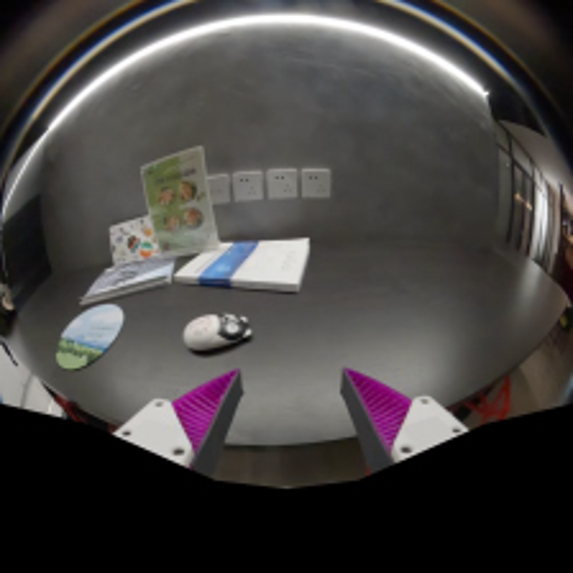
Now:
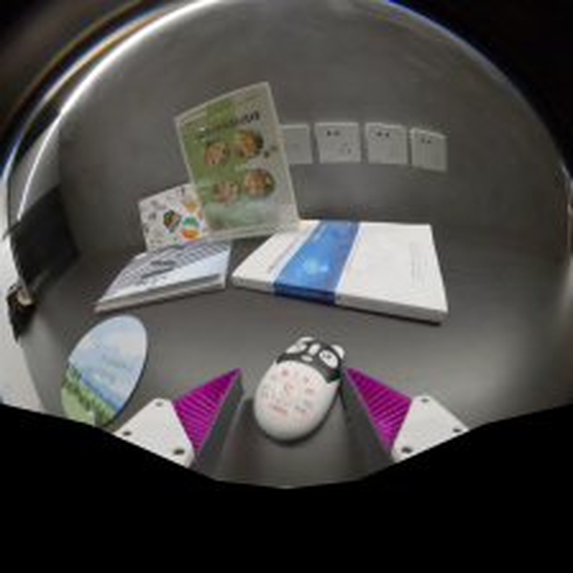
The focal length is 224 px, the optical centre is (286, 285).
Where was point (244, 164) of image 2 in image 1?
[184, 205]
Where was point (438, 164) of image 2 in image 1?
[324, 193]
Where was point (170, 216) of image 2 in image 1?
[132, 240]
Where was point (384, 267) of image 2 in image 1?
[265, 265]
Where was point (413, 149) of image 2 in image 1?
[302, 185]
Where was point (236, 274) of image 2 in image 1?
[177, 275]
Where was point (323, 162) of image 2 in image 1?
[237, 201]
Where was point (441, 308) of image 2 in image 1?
[293, 283]
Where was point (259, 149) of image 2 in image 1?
[194, 195]
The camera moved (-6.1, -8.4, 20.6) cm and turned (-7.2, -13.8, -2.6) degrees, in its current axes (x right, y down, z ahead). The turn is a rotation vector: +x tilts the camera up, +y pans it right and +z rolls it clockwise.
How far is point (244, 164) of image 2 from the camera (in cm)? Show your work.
Match in image 1: (184, 205)
Lens distortion: too large to triangulate
Depth ≈ 37.7 cm
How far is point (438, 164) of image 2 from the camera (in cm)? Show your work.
Match in image 1: (324, 193)
Lens distortion: too large to triangulate
Depth ≈ 34.8 cm
